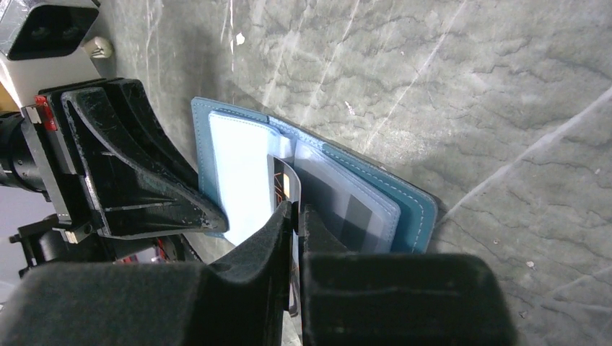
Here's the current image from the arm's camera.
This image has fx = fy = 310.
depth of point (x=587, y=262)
8.1 centimetres
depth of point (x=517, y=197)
8.9 centimetres
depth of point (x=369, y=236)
12.7 centimetres
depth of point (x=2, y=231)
36.3 centimetres
